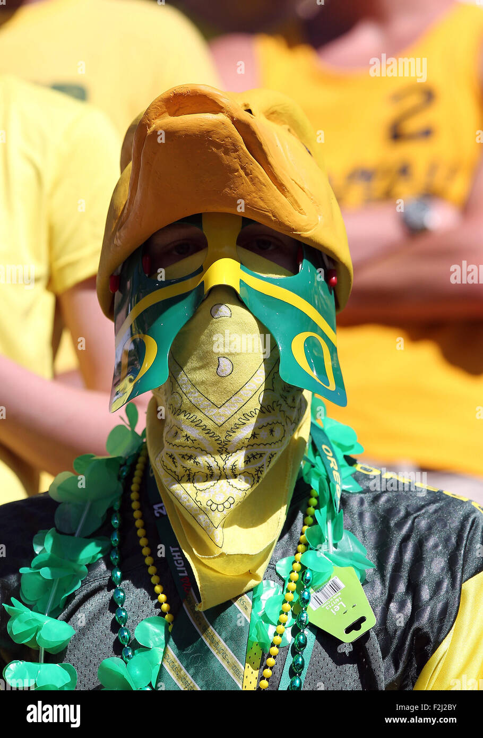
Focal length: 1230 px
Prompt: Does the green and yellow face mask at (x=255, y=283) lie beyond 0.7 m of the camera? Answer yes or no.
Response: Yes.

